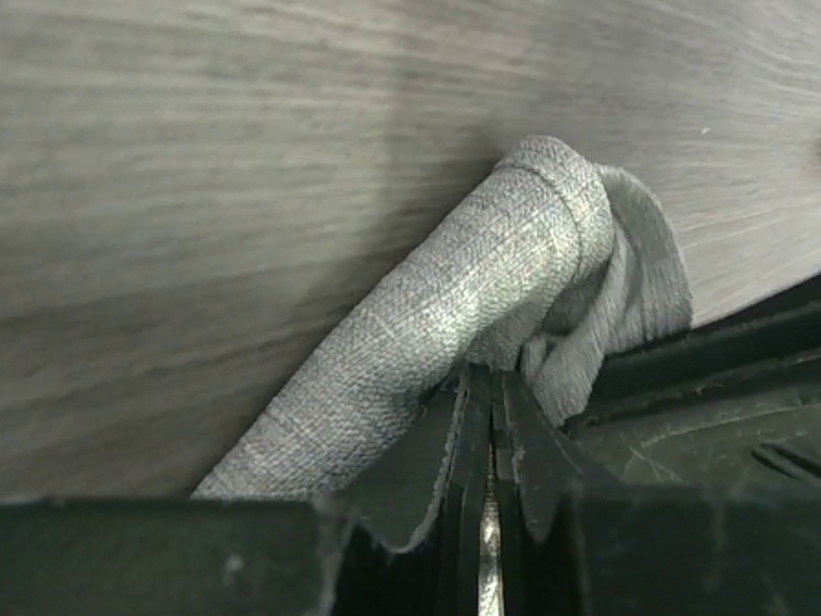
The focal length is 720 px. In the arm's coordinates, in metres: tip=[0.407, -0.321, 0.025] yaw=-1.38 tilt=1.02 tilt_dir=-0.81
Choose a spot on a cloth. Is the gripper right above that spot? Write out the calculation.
Cloth: pixel (550, 272)
Going straight down, the gripper lands at: (485, 381)
Gap right in the image ≈ 0.003 m
Gap up in the image ≈ 0.026 m
Image right, in the arm's axes = (cos(yaw), sin(yaw)) = (cos(-1.38), sin(-1.38)) = (0.190, -0.982)
Image up, in the arm's axes = (-sin(yaw), cos(yaw)) = (0.982, 0.190)
Move = gap right * image right + gap up * image up = 0.003 * (0.190, -0.982) + 0.026 * (0.982, 0.190) = (0.026, 0.002) m
New position = tip + move = (0.407, -0.321) + (0.026, 0.002) = (0.433, -0.319) m
Length of the move = sqrt(0.026^2 + 0.002^2) = 0.026 m
Lined up (within 0.02 m)? 0.026 >= 0.02, so no
